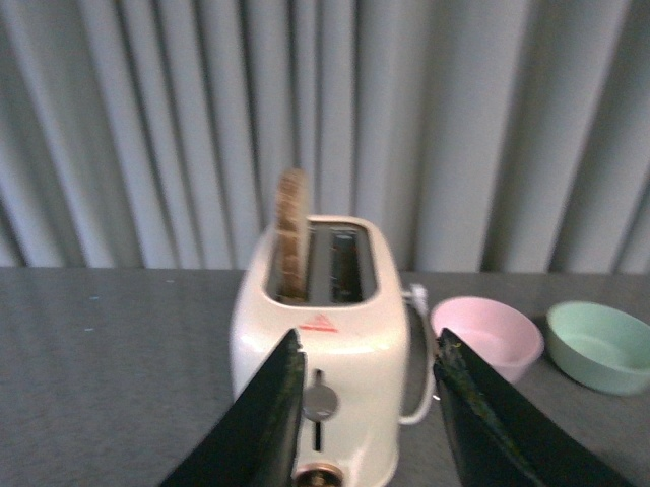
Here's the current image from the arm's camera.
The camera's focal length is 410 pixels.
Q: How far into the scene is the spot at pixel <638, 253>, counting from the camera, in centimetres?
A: 61.6 centimetres
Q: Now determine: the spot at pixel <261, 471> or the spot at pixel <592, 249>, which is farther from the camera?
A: The spot at pixel <592, 249>
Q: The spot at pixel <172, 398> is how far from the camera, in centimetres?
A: 40.8 centimetres
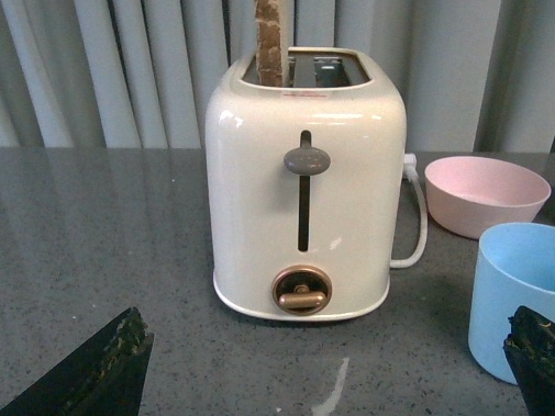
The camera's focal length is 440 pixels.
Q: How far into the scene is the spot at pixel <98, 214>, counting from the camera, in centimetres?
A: 45.6 centimetres
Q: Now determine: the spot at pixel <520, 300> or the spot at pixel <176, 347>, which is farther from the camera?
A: The spot at pixel <176, 347>
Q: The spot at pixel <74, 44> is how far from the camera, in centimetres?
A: 57.8 centimetres
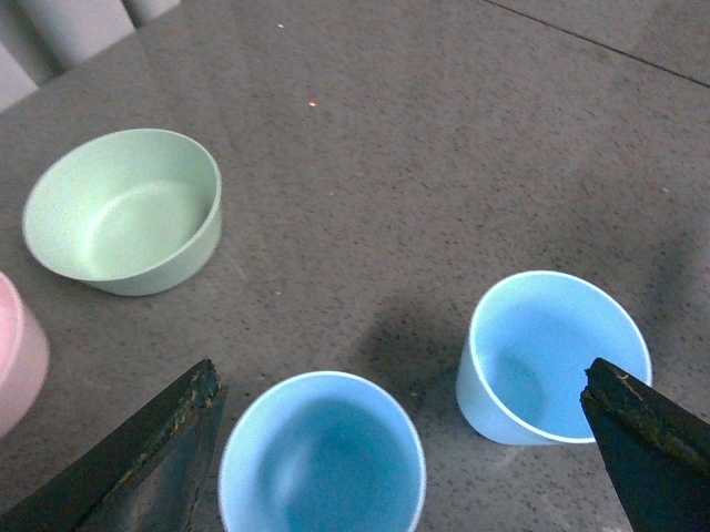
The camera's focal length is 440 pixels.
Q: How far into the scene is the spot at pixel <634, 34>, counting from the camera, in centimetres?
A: 41.8 centimetres
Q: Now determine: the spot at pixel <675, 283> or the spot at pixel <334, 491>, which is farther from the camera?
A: The spot at pixel <675, 283>
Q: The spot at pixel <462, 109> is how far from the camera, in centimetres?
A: 36.9 centimetres
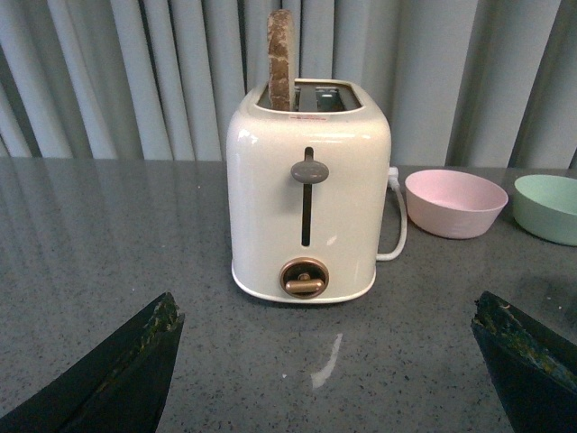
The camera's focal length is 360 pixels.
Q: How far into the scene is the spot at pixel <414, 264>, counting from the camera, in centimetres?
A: 36.8 centimetres
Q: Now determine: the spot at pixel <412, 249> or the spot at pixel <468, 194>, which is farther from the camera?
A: The spot at pixel <468, 194>
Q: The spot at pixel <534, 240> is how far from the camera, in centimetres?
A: 41.2 centimetres
